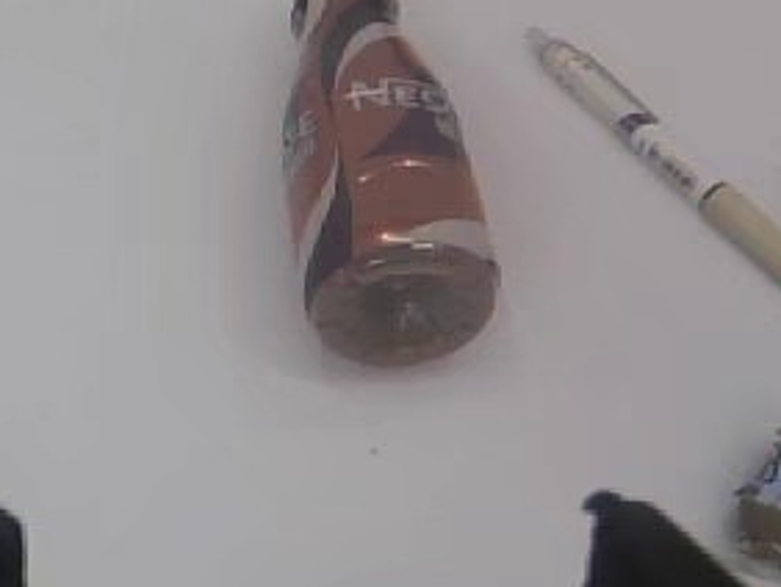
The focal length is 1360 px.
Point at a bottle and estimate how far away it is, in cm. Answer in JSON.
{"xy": [383, 203], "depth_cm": 37.9}
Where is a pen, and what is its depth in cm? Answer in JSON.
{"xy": [729, 211], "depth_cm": 43.9}
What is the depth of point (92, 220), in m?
0.451
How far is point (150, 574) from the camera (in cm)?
37.3
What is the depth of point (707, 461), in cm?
39.2
